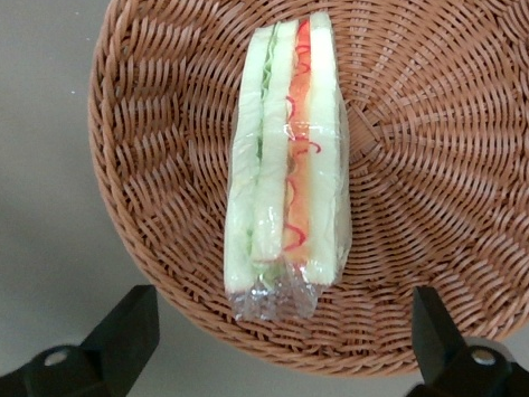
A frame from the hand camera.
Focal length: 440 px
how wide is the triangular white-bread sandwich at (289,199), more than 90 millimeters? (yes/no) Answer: no
